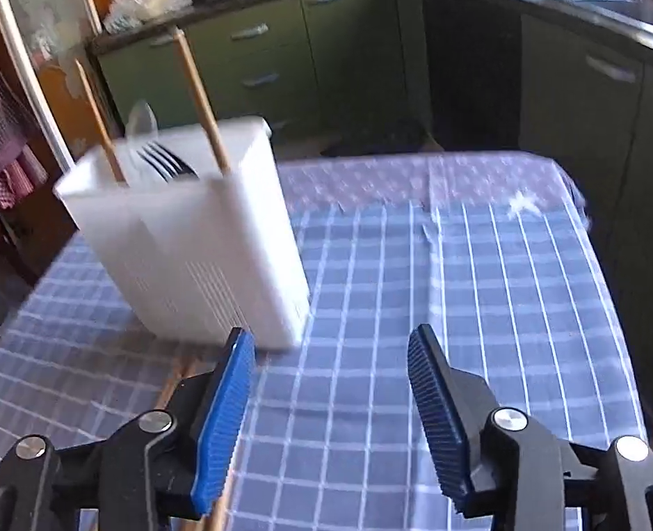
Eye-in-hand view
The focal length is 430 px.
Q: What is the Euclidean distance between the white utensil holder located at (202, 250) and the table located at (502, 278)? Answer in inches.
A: My estimate is 9.1in.
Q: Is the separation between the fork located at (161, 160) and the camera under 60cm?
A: yes
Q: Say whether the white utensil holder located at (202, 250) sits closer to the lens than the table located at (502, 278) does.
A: yes
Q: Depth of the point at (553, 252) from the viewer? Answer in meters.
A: Close to 0.336m.
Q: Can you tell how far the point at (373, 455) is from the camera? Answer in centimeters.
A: Approximately 24.8cm.
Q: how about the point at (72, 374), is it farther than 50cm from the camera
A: no
